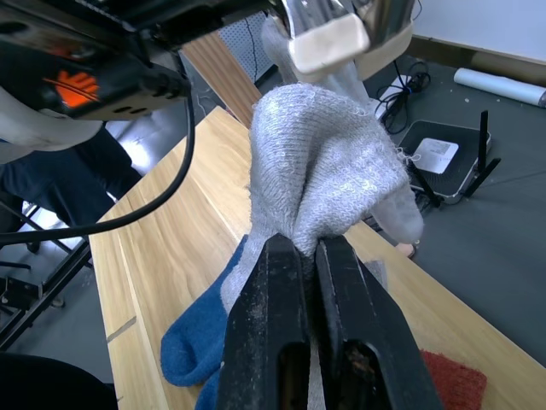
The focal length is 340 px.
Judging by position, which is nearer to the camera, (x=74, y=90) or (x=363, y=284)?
(x=363, y=284)

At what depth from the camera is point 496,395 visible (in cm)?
18.8

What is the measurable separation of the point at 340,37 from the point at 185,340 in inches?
11.57

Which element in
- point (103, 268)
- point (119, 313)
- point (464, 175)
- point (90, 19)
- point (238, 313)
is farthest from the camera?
point (464, 175)

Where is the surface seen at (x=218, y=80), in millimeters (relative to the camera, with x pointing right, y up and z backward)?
(-69, 152, -416)

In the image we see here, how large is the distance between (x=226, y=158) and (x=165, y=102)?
0.333 meters

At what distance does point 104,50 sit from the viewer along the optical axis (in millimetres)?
93

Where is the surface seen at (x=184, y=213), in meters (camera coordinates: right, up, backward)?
(-0.117, -0.013, -0.438)

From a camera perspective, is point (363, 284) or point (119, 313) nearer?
point (363, 284)

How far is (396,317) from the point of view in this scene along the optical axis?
0.064m

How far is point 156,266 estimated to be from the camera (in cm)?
41.1

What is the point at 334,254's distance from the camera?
0.080 metres

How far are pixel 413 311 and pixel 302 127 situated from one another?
0.641ft

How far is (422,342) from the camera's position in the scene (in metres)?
0.219

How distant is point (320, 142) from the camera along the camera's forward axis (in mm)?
91

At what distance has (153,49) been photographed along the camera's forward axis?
104 millimetres

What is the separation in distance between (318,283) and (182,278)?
325mm

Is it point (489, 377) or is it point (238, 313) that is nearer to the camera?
point (238, 313)

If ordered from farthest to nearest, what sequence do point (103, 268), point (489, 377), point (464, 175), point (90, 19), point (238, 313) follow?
point (464, 175), point (103, 268), point (489, 377), point (90, 19), point (238, 313)

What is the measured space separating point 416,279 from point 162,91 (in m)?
0.214

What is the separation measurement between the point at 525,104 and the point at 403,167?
1.110 meters

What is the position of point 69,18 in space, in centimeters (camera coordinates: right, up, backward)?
(-5.0, 4.5, -8.1)

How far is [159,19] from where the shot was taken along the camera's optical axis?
0.327ft
